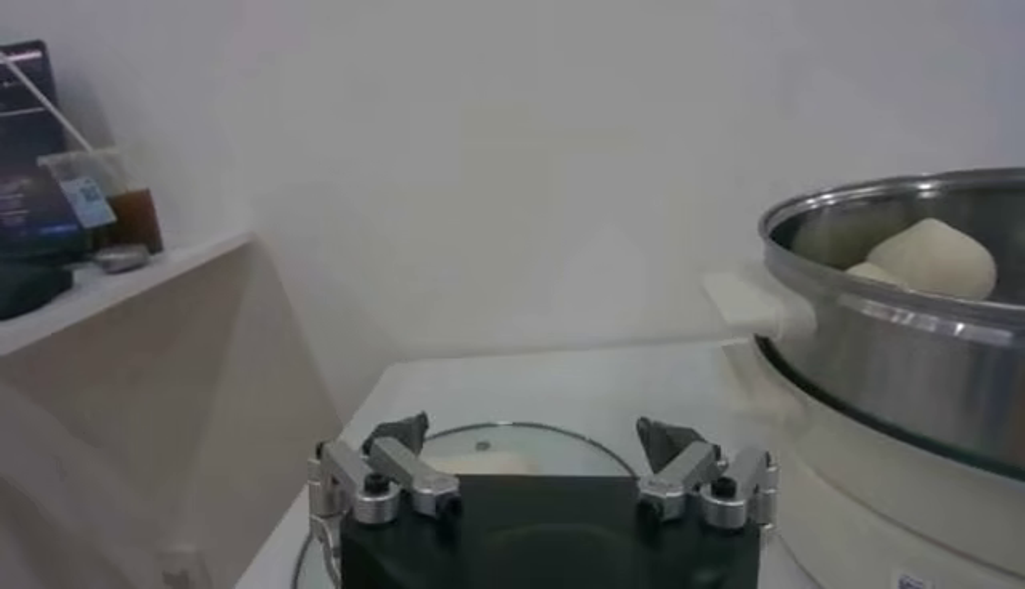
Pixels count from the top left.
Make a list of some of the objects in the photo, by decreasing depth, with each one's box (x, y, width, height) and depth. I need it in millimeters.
1. clear plastic container: [38, 149, 125, 105]; 586 mm
2. glass lid: [293, 423, 343, 166]; 502 mm
3. white steamed bun: [847, 262, 59, 24]; 382 mm
4. white steamed bun: [866, 219, 130, 80]; 357 mm
5. white electric cooker: [235, 341, 790, 248]; 277 mm
6. metal steamer pot: [705, 168, 320, 311]; 219 mm

